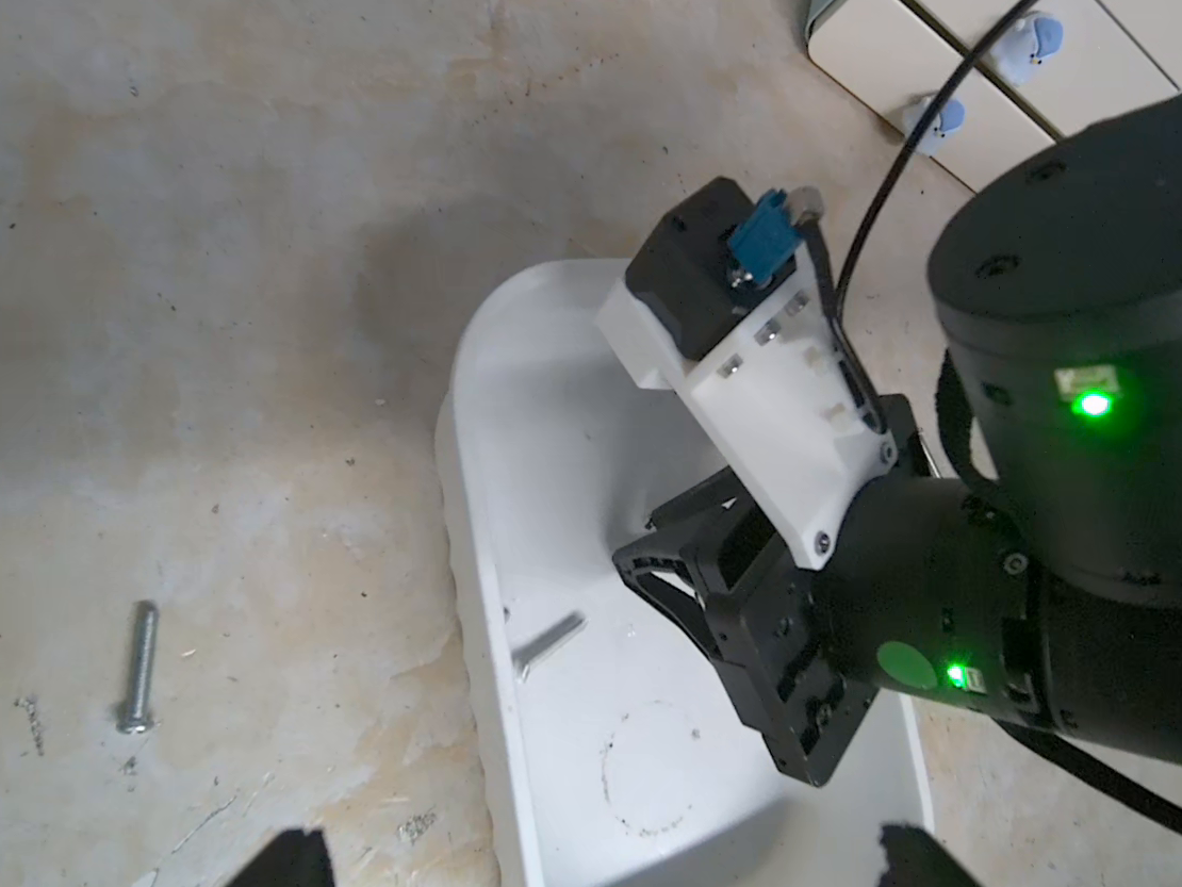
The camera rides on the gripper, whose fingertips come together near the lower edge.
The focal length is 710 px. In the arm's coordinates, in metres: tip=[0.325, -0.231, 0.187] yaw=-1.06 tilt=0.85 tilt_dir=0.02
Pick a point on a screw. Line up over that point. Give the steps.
Screw: pixel (134, 717)
Spot straight below the gripper: (383, 736)
Offset right in the picture ≈ -0.072 m
Offset up in the picture ≈ 0.009 m
Picture right, in the arm's axes = (cos(yaw), sin(yaw)) = (cos(-1.06), sin(-1.06)) = (0.489, -0.872)
Picture up, in the arm's axes = (-sin(yaw), cos(yaw)) = (0.872, 0.489)
Move = offset right × picture right + offset up × picture up = -0.072 × (0.489, -0.872) + 0.009 × (0.872, 0.489) = (-0.027, 0.067) m
New position = tip + move = (0.325, -0.231) + (-0.027, 0.067) = (0.298, -0.164) m
Distance to move = √((-0.027)² + 0.067²) = 0.072 m
Lined up already (within 0.02 m)? 0.072 ≥ 0.02, so no
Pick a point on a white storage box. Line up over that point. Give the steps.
White storage box: pixel (688, 876)
Spot straight below the gripper: (383, 736)
Offset right in the picture ≈ 0.120 m
Offset up in the picture ≈ -0.054 m
Picture right, in the arm's axes = (cos(yaw), sin(yaw)) = (cos(-1.06), sin(-1.06)) = (0.489, -0.872)
Picture up, in the arm's axes = (-sin(yaw), cos(yaw)) = (0.872, 0.489)
Move = offset right × picture right + offset up × picture up = 0.120 × (0.489, -0.872) + (-0.054) × (0.872, 0.489) = (0.012, -0.131) m
New position = tip + move = (0.325, -0.231) + (0.012, -0.131) = (0.337, -0.362) m
Distance to move = √(0.012² + (-0.131)²) = 0.132 m
Lined up already (within 0.02 m)? 0.132 ≥ 0.02, so no
